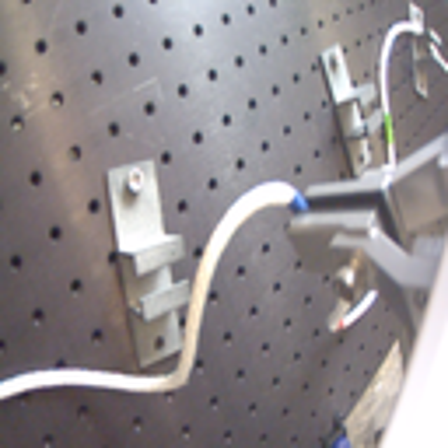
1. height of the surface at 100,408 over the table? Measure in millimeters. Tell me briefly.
It's 0 millimeters up.
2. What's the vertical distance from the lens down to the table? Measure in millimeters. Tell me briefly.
The camera is at 198 millimeters.
